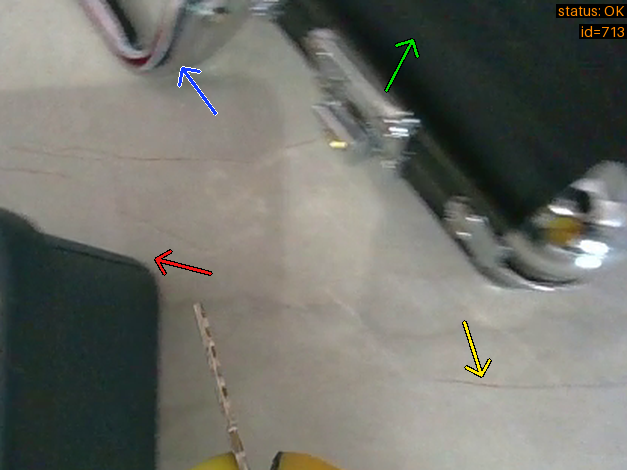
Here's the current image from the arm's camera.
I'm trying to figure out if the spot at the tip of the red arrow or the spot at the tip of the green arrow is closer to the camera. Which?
the spot at the tip of the green arrow
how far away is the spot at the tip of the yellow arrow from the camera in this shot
0.150 metres
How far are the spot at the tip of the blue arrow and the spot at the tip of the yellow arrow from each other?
0.115 metres
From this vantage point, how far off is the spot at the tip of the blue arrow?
0.167 metres
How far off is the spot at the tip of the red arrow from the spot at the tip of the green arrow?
0.095 metres
